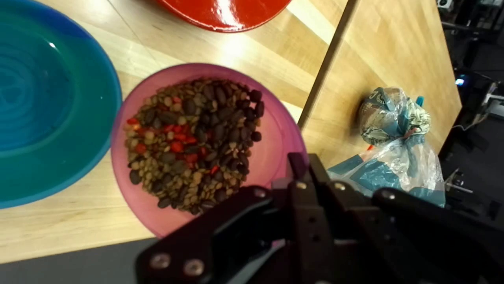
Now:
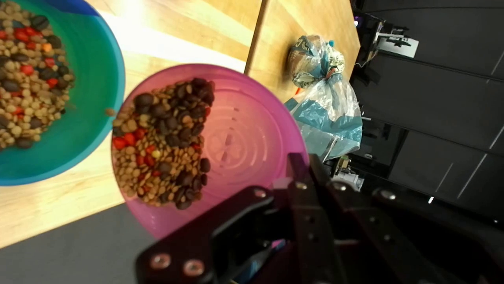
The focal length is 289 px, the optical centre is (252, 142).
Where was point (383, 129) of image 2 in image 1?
[489, 206]
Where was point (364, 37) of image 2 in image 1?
[471, 97]
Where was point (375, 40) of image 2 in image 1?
[485, 102]
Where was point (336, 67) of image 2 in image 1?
[418, 126]
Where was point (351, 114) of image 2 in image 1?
[431, 187]
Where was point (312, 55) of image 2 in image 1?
[388, 110]
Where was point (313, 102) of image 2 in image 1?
[381, 164]
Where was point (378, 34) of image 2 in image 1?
[489, 95]
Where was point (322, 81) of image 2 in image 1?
[397, 141]
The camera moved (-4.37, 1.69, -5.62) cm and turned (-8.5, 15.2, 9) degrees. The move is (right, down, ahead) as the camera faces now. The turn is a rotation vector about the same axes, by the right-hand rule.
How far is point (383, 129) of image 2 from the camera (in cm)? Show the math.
Match in image 1: (489, 206)
Lens distortion: small
Corrected for the turn = (489, 206) rotated by (8.5, -15.2, -9) degrees = (383, 130)
Disparity in y = 130 − 129 = 1 px, too small to triangulate
Estimated depth ≈ 507.0 cm
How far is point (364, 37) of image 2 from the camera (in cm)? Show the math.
Match in image 1: (471, 97)
Lens distortion: small
Corrected for the turn = (471, 97) rotated by (8.5, -15.2, -9) degrees = (363, 36)
Disparity in x = 363 − 364 = -1 px, too small to triangulate
Estimated depth ≈ 475.9 cm
